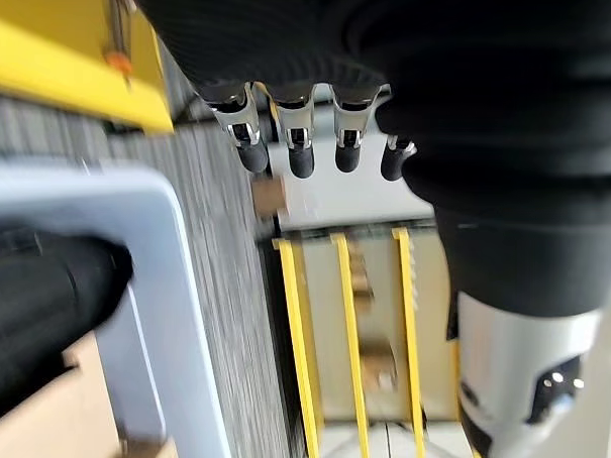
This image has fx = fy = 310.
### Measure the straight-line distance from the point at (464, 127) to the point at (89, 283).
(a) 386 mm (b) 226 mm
a

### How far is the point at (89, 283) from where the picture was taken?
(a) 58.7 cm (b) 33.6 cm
b

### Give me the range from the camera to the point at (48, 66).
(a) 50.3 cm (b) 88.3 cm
a

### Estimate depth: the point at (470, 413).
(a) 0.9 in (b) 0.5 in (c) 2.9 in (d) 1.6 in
c

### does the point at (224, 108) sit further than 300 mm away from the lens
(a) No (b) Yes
a

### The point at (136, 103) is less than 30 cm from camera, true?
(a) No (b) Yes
a

